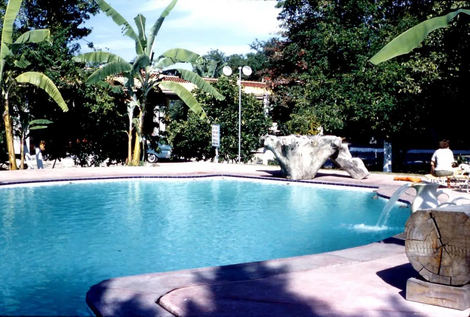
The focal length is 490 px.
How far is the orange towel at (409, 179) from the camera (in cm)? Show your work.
Edges: (393, 177), (422, 180)
True span ≈ 40.8 cm
Apparent span = √((422 - 393)² + (180 - 177)²) = 29 px
Depth = focal length × true span / apparent span = 490 × 40.8 / 29 = 689.4 cm
